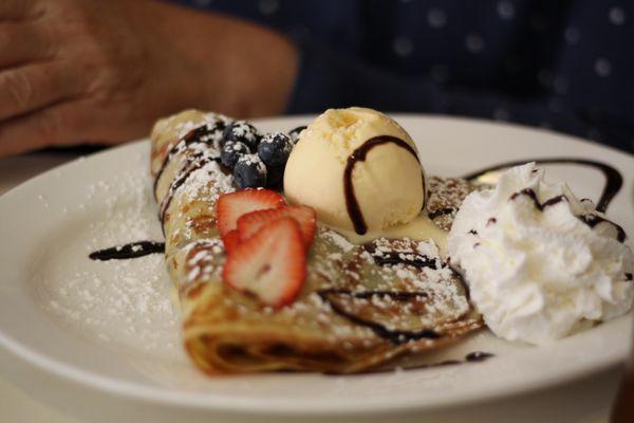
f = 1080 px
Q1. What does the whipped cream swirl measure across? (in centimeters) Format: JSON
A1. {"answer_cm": 7.7}

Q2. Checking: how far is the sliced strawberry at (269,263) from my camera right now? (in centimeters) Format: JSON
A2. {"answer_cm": 41.5}

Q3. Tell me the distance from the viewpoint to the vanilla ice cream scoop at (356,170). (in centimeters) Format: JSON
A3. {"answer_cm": 46.9}

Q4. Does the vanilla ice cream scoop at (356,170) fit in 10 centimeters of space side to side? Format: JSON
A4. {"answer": true}

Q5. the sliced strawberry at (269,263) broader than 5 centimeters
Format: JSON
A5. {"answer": false}

